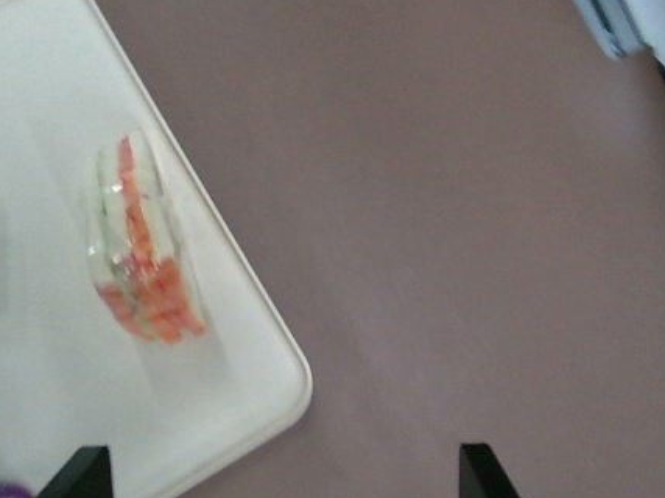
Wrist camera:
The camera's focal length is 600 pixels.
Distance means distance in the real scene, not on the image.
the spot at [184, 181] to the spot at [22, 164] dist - 11.4cm
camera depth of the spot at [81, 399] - 41.6cm
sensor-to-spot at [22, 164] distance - 42.3cm
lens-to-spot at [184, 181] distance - 43.5cm
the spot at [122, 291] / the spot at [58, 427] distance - 11.0cm
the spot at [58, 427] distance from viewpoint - 41.3cm
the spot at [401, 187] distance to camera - 45.3cm
